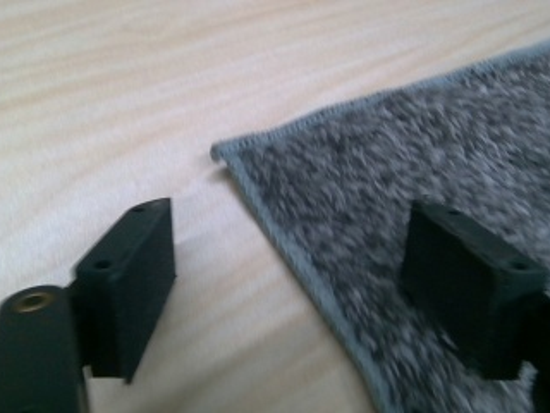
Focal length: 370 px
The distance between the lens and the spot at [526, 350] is 2.8 inches.
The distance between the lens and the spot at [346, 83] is 5.9 inches.
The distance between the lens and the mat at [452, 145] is 5.7 inches.
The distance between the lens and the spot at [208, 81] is 5.5 inches.
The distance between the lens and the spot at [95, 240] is 4.2 inches.
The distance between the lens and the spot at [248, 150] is 5.0 inches.
